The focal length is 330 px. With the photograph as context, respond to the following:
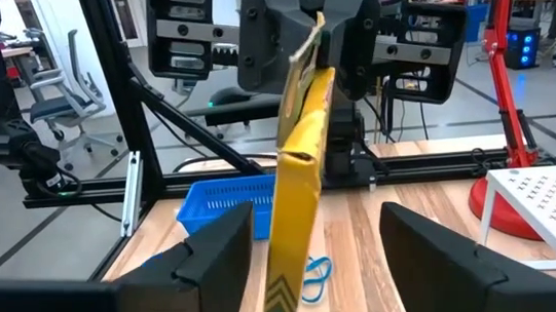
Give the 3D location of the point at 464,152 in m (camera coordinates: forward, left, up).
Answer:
(0.637, -0.361, 0.007)

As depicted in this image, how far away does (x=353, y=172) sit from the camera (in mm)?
614

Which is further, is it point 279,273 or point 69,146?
point 69,146

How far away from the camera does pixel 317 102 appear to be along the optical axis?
0.326 ft

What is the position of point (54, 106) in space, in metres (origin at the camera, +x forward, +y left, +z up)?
(2.926, 1.928, 0.431)

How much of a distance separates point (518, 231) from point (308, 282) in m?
0.30

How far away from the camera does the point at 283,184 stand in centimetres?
7.5

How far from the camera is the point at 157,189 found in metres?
0.65

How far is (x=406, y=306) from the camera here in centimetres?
8.7

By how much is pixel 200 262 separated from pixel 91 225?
8.031 feet

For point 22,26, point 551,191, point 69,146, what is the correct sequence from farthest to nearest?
1. point 22,26
2. point 69,146
3. point 551,191

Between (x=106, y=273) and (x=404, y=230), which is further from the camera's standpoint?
(x=106, y=273)

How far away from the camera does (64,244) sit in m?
2.02

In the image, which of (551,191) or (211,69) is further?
(551,191)

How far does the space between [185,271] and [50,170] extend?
2.515ft

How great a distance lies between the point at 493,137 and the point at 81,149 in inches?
145.92

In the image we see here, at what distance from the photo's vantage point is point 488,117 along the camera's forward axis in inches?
117.62

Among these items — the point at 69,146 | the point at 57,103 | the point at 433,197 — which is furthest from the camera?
the point at 69,146

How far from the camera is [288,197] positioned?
76 millimetres

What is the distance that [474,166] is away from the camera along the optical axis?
0.59 meters

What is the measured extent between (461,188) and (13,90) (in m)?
0.84

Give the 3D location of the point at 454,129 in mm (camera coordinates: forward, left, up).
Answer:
(2812, -1511, 223)

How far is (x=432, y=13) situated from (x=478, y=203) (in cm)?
40.2
